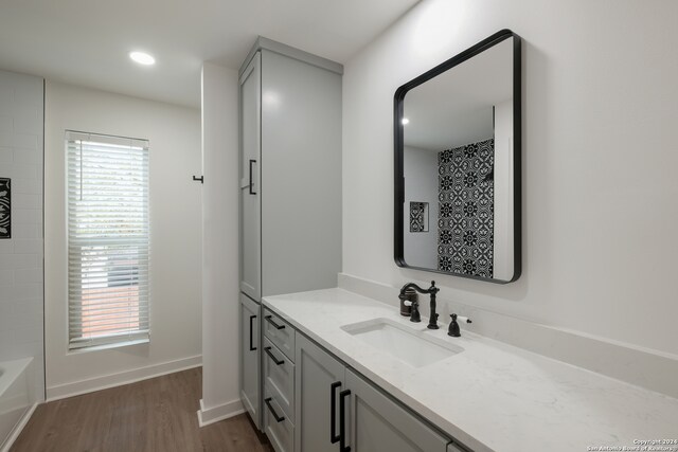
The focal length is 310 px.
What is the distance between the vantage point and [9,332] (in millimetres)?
2223

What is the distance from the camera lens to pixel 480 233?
1286 mm

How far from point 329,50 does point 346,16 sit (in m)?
0.34

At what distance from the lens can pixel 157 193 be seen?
2768 millimetres

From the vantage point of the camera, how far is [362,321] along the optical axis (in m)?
1.45

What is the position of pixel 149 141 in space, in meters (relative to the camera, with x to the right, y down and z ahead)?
(-1.69, -0.76, 2.74)

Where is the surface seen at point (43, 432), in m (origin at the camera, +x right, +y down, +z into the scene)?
(-1.93, 1.35, 2.01)

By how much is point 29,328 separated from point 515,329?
3.20 meters

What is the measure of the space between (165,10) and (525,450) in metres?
2.24

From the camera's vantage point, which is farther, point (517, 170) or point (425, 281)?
point (425, 281)

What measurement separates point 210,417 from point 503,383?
6.61 ft

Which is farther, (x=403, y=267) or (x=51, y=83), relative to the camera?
(x=51, y=83)

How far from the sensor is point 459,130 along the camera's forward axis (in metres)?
1.39

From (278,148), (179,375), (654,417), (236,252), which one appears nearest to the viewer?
(654,417)

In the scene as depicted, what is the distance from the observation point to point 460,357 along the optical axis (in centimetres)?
107

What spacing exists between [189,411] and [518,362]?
2.27 metres

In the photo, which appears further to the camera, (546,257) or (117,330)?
(117,330)

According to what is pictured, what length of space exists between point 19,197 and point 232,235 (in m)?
1.59

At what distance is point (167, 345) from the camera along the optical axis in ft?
9.29

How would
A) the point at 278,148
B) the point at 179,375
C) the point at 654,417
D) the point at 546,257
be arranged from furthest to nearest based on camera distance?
the point at 179,375, the point at 278,148, the point at 546,257, the point at 654,417

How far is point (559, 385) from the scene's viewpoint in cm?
88

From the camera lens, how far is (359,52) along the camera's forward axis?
6.50 ft

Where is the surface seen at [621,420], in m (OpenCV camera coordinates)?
(0.66, 0.46, 0.72)
